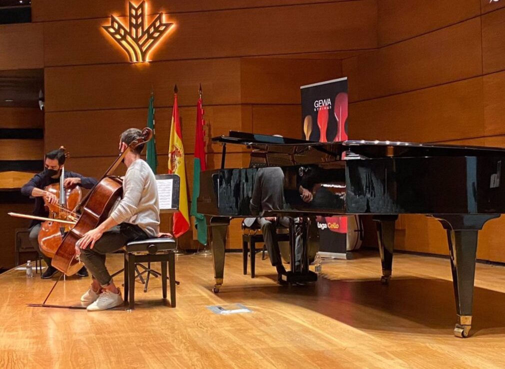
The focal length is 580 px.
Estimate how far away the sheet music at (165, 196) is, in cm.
465.6
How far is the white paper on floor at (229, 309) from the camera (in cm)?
370.7
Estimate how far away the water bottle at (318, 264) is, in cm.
535.5
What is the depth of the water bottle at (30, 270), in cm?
555.9
